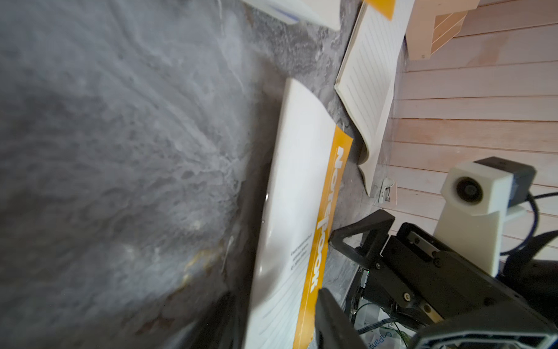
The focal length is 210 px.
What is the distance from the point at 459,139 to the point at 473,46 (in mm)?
207

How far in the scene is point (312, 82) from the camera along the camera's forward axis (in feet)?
0.414

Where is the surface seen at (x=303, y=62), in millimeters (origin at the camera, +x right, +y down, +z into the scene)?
(13, -57, 114)

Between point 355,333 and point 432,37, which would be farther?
point 432,37

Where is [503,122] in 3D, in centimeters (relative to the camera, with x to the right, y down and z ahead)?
(54.6, -11.8, 51.2)

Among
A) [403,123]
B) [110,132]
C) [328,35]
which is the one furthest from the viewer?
[403,123]

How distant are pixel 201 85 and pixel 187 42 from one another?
1.1 cm

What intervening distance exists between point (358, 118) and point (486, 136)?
1.865ft

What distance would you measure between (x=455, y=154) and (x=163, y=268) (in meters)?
0.728

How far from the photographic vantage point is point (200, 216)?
72 mm

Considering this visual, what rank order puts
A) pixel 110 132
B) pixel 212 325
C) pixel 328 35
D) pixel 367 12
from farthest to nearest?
pixel 367 12
pixel 328 35
pixel 212 325
pixel 110 132

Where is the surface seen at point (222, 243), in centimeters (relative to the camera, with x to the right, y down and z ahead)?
(-2.3, 2.6, 8.4)

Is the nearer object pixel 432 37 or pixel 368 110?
pixel 368 110

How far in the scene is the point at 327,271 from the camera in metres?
0.225

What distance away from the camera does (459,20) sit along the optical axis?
41.9 centimetres

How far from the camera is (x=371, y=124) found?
8.74 inches

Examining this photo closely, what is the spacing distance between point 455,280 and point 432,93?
0.569 meters

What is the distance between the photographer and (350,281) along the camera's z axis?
370 millimetres

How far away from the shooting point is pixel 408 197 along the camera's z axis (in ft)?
2.133

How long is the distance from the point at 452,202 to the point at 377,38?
15.0 cm

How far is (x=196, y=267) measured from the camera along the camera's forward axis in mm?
74

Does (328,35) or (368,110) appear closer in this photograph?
(328,35)

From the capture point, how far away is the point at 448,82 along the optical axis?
55.4 cm
